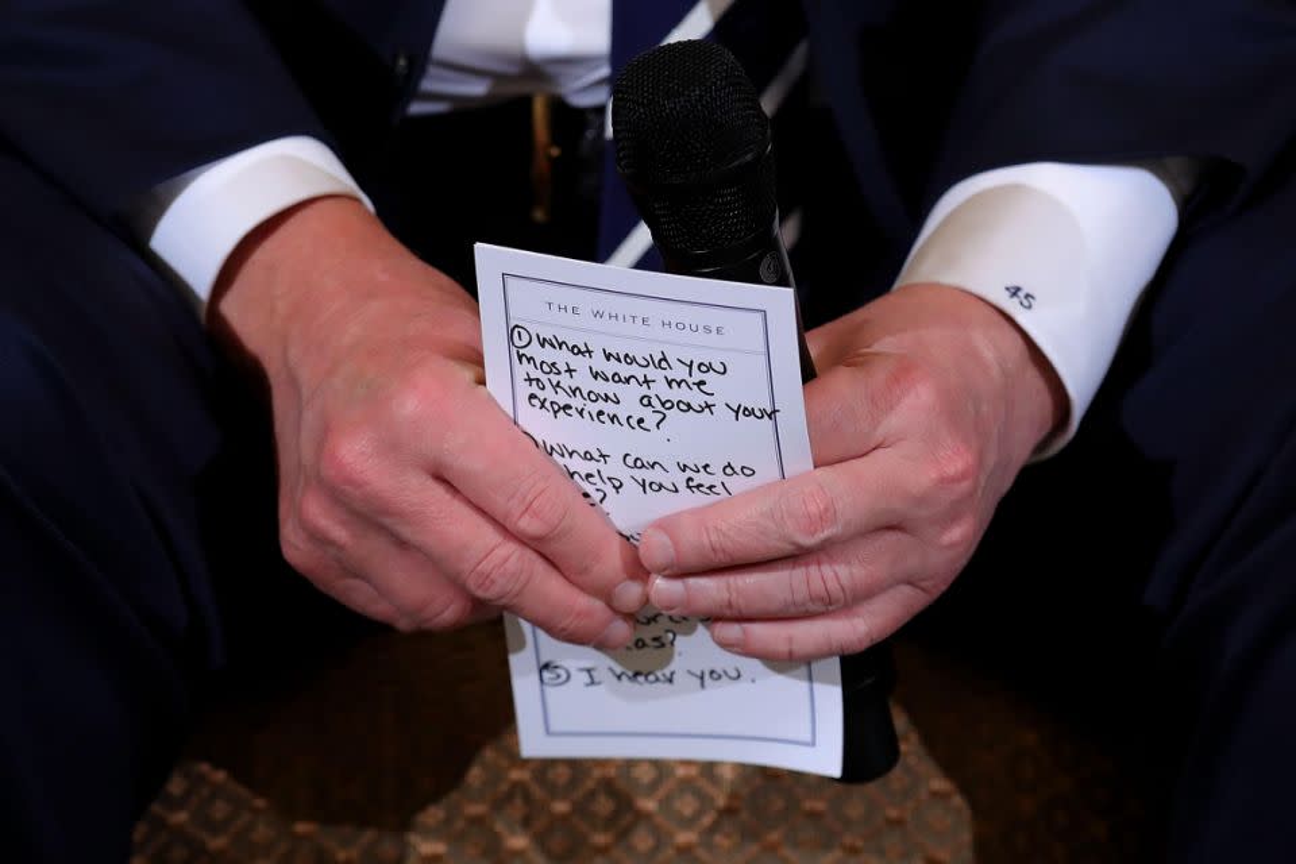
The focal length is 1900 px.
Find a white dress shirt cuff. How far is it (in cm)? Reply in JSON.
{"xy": [1053, 259], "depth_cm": 71.7}
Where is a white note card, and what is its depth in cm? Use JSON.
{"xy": [651, 459], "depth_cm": 60.9}
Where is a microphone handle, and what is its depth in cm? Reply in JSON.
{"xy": [874, 659], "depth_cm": 68.5}
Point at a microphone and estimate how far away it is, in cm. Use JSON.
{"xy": [731, 240], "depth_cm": 55.8}
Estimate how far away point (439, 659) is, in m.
0.850
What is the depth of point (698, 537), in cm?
61.4
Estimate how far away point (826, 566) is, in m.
0.638
